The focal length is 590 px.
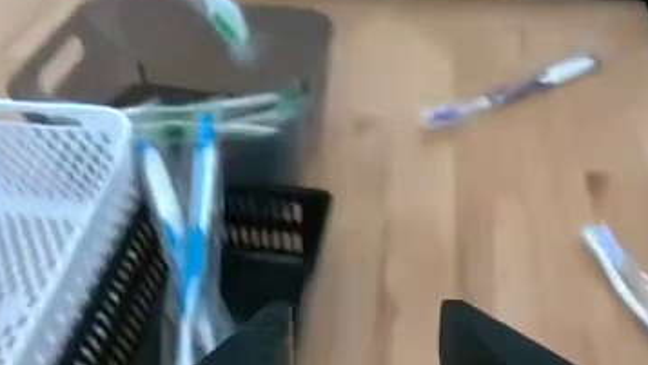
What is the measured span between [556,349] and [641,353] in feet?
0.155

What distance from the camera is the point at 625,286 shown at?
0.355 m

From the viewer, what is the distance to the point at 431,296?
35.6cm

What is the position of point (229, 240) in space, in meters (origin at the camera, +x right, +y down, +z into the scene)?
(-0.061, 0.038, 0.376)

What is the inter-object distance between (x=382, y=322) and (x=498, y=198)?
13.1cm

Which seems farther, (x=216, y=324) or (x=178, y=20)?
(x=178, y=20)

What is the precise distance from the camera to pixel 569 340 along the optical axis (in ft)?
1.097

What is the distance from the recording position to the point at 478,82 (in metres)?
0.502

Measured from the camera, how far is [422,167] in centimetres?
43.3

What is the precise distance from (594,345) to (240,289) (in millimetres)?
209

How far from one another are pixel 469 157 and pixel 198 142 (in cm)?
20.1

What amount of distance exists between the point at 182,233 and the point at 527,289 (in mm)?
210

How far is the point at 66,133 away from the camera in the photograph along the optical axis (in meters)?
0.362

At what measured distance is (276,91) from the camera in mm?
460

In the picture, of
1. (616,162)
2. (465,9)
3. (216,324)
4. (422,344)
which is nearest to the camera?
(216,324)

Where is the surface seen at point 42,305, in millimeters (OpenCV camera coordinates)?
(-125, 55, 255)

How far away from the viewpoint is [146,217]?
340 mm

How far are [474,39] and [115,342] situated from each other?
407mm

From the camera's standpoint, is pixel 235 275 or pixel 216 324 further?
pixel 235 275

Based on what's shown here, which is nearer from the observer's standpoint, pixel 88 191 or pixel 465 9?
pixel 88 191

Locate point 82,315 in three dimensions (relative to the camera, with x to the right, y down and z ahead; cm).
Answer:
(-12.1, 6.6, 28.6)

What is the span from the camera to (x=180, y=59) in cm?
48.1

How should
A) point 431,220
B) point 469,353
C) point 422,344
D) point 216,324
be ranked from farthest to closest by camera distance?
point 431,220
point 422,344
point 216,324
point 469,353
